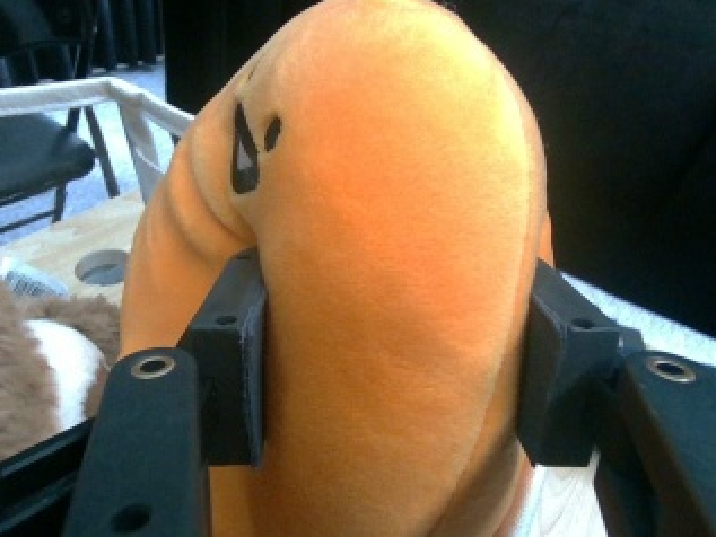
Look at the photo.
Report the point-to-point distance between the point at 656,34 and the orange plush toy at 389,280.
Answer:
~46.6 inches
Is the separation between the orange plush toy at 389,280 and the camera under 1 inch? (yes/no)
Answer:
no
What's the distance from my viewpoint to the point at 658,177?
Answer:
~43.3 inches
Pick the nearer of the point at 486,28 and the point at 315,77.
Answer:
the point at 315,77
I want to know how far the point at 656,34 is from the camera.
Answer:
~39.1 inches
